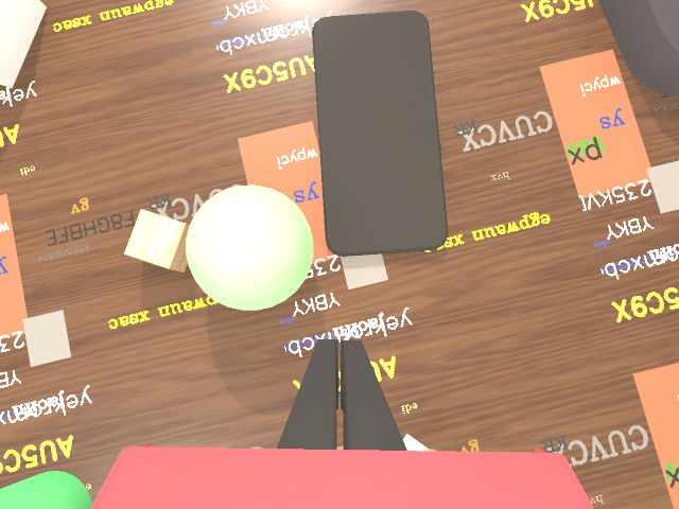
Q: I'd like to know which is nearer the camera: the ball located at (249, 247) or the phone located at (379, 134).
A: the ball
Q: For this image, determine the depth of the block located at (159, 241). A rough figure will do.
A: 271 mm
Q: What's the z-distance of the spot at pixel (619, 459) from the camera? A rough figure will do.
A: 280 mm
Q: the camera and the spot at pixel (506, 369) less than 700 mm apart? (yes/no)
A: yes
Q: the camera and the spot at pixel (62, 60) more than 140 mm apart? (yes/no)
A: yes
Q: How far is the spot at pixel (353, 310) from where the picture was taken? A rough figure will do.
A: 292 mm
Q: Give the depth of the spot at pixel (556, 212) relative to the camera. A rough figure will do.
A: 297 mm
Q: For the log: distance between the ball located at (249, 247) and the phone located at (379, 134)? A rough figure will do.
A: 115 mm
